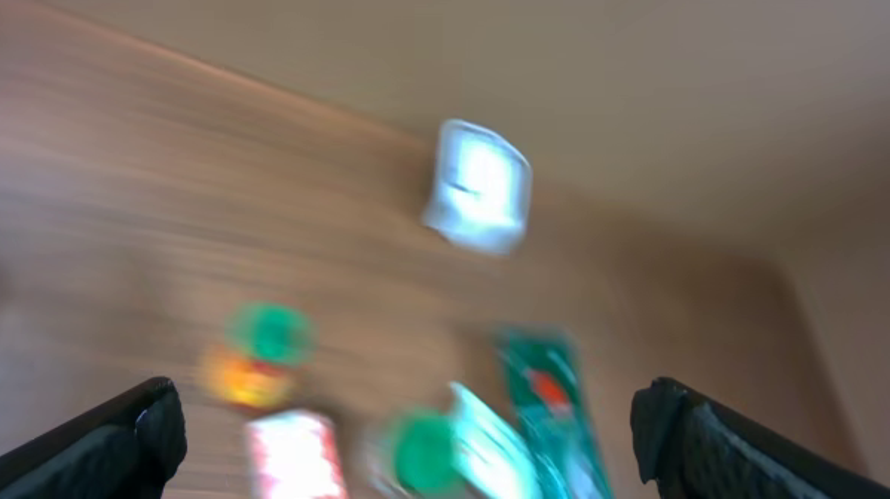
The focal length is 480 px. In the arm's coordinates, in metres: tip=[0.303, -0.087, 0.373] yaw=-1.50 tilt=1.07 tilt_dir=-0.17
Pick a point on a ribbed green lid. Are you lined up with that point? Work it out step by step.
Ribbed green lid: pixel (271, 327)
Going straight down, the gripper lands: below the picture
Offset right in the picture ≈ 0.013 m
Offset up in the picture ≈ 0.156 m
Picture right, in the arm's axes = (cos(yaw), sin(yaw)) = (cos(-1.50), sin(-1.50)) = (0.071, -0.997)
Picture up, in the arm's axes = (-sin(yaw), cos(yaw)) = (0.997, 0.071)
Move = offset right · picture right + offset up · picture up = 0.013 · (0.071, -0.997) + 0.156 · (0.997, 0.071) = (0.156, -0.002) m
New position = tip + move = (0.303, -0.087) + (0.156, -0.002) = (0.459, -0.089) m
Length of the move = √(0.156² + (-0.002)²) = 0.156 m
Lined up (within 0.02 m)? 0.156 ≥ 0.02, so no
